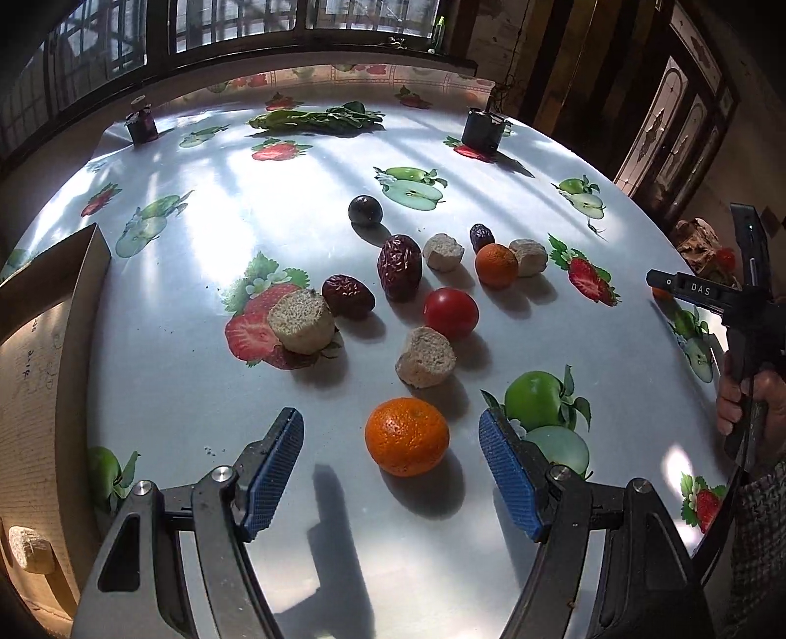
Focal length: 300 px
Tell me which of the large orange and the dark plum is more distant from the lens.
=> In this photo, of the large orange and the dark plum, the more distant one is the dark plum.
Does the large orange surpass 5 cm in width?
=> No.
Please tell me the depth of the tomato as seen from the camera. [cm]
=> Along the camera's viewing axis, the tomato is 16.1 cm out.
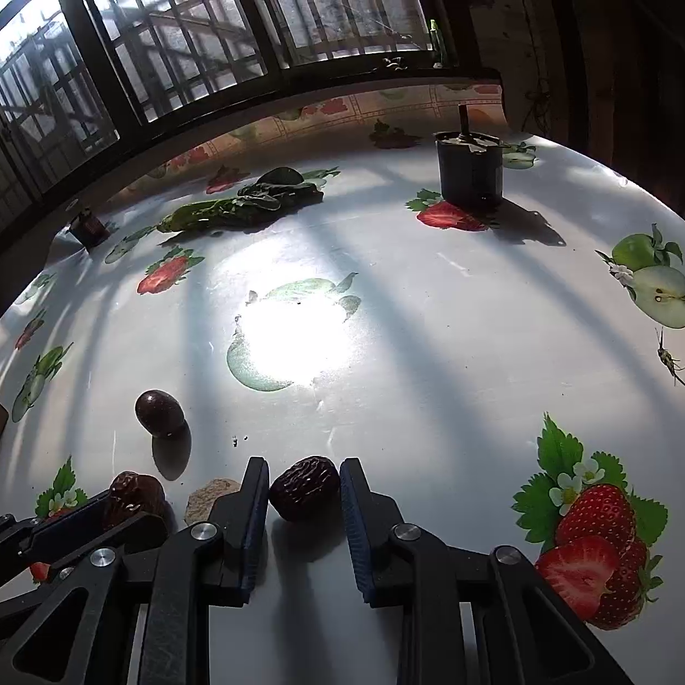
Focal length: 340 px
Tell me which of the dark round fruit and the darker brown date is more distant from the lens.
=> In this photo, of the dark round fruit and the darker brown date, the more distant one is the dark round fruit.
